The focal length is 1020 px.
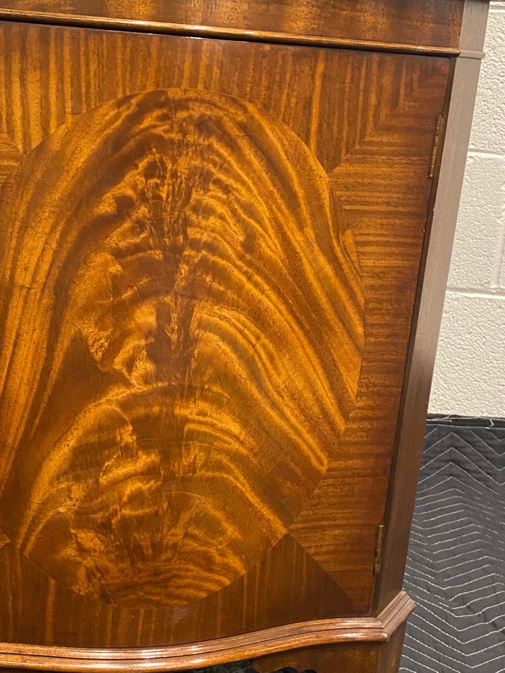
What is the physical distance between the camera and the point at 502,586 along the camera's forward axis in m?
1.59

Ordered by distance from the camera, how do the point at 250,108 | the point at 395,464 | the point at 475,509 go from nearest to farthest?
the point at 250,108 < the point at 395,464 < the point at 475,509

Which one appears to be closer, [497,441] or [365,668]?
[365,668]

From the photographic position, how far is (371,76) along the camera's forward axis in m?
1.02

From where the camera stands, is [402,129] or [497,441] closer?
[402,129]

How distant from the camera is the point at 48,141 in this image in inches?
37.0

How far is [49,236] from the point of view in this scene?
0.96 metres

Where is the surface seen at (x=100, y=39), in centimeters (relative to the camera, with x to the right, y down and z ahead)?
(-14, -27, 92)

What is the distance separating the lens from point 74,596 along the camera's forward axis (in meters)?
1.05

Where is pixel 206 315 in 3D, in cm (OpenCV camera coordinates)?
(-5, -2, 101)

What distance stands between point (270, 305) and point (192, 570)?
293 mm

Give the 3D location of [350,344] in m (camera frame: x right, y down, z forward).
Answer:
(0.10, 0.01, 1.09)

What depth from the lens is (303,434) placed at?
43.0 inches

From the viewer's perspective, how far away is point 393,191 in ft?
3.51

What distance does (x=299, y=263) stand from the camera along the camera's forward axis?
1.04 metres

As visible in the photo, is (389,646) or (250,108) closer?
(250,108)

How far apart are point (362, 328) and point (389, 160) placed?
0.58ft

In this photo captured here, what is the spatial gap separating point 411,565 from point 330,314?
69 centimetres

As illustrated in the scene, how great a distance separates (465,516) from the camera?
179 cm

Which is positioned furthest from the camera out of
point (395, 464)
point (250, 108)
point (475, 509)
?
point (475, 509)

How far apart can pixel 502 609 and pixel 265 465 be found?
2.06 feet

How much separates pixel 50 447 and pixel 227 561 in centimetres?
23

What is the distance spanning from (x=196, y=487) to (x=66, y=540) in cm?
14
